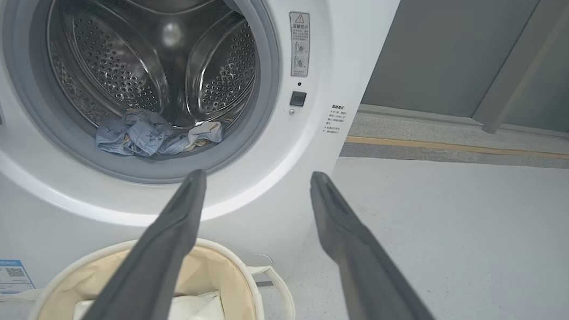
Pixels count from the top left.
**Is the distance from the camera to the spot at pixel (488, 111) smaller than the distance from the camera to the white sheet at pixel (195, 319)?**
nope

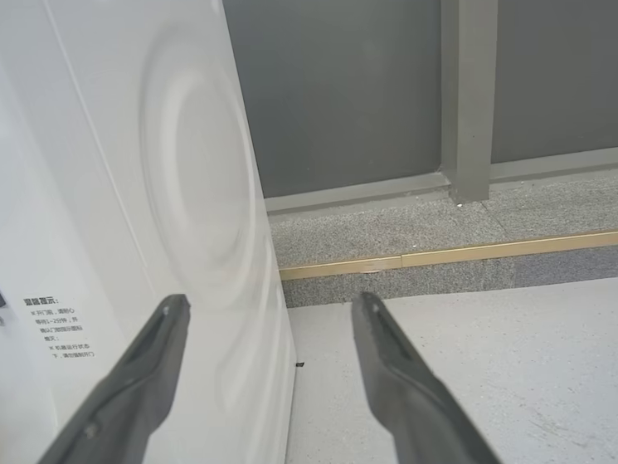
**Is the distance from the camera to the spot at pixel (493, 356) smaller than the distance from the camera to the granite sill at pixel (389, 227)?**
yep

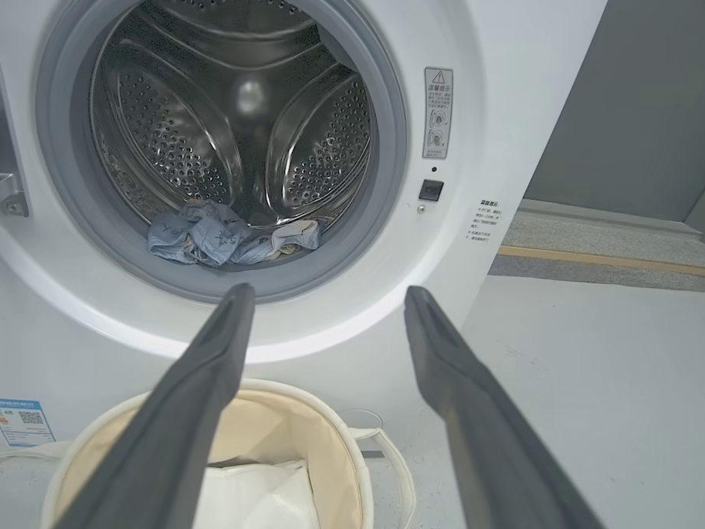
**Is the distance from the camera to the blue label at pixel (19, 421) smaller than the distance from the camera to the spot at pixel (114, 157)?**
nope

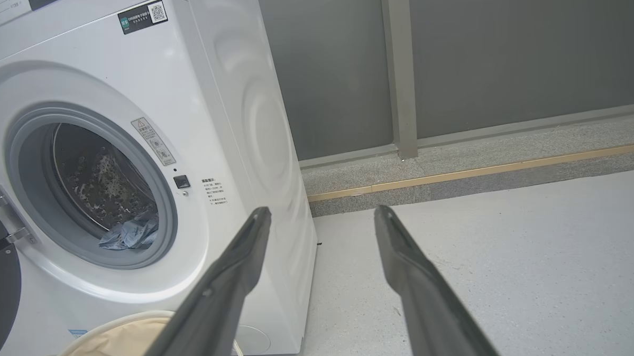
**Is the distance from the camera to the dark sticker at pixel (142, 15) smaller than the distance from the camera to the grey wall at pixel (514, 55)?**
yep

